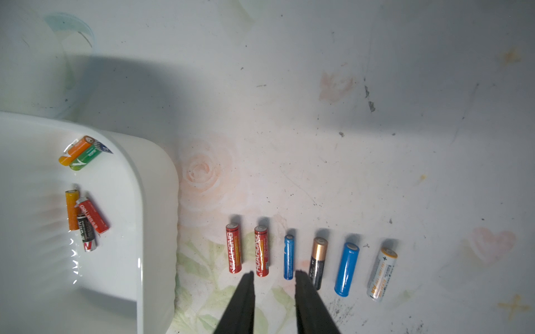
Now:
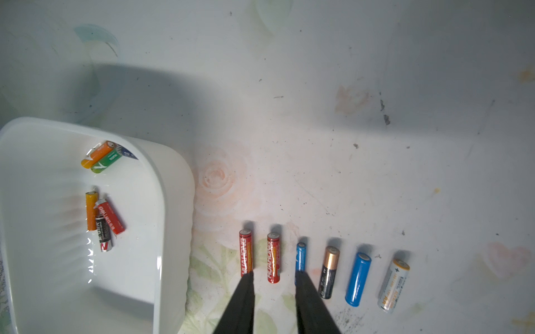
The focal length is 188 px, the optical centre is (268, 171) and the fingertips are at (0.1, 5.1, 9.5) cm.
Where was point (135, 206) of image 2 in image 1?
[117, 204]
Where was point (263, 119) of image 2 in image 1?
[246, 109]
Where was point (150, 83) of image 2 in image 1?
[128, 74]
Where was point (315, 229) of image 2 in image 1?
[303, 221]
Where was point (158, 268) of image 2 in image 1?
[139, 267]
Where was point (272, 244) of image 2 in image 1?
[259, 237]
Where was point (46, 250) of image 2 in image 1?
[28, 251]
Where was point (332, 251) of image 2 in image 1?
[320, 242]
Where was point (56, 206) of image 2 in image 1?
[34, 206]
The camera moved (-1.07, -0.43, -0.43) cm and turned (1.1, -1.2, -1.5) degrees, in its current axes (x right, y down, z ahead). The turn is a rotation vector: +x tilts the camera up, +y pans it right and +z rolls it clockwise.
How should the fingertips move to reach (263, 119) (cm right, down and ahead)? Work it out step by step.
In image 1: (246, 109)
Lens distortion: small
Without the rotation = (246, 109) rotated by (-1.1, 1.2, 1.5) degrees = (252, 113)
Disparity in x = 252 - 263 = -11 px
Pixels from centre = 252 - 268 = -16 px
Depth = (focal length * move right - pixels from centre * move ahead) / disparity = (188 * (-1.07) - (-16) * (-0.43)) / (-11) = (-201.16 - 6.88) / (-11) = -208.04 / (-11) = 18.9 cm
Right of the camera ≈ -0.5 cm
Down from the camera ≈ -4.8 cm
From the fingertips = (right, down, depth) - fingertips = (-0.5, -4.8, 18.9) - (0.1, 5.1, 9.5) = (-0.6, -9.9, 9.4) cm
Would closing now pinch that exact spot? no
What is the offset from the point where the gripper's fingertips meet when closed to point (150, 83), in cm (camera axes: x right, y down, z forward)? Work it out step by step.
In image 1: (128, 74)
Lens distortion: small, but non-square pixels can throw off triangulation
Estimated depth ≈ 19.7 cm
Right of the camera ≈ -12.4 cm
Down from the camera ≈ -8.6 cm
From the fingertips = (right, down, depth) - fingertips = (-12.4, -8.6, 19.7) - (0.1, 5.1, 9.5) = (-12.5, -13.7, 10.2) cm
Would closing now pinch that exact spot? no
